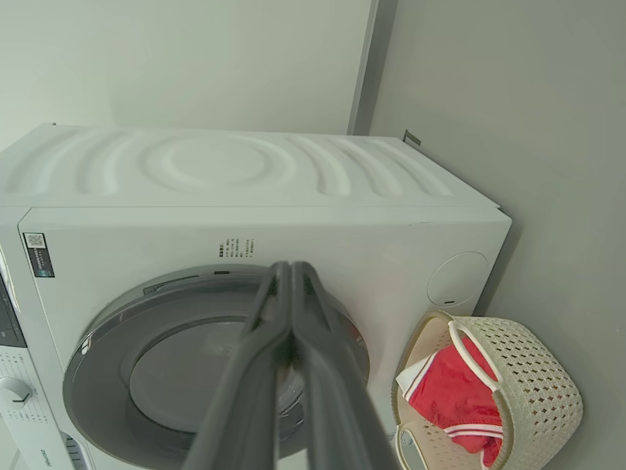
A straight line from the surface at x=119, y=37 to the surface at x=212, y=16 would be 7.6 in long.
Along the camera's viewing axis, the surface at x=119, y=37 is 30.1 in out.
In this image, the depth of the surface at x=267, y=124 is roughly 37.1 in.
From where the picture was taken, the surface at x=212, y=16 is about 31.6 in away.
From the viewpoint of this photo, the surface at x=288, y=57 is 34.3 in away.
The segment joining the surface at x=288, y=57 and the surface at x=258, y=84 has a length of 3.4 in.
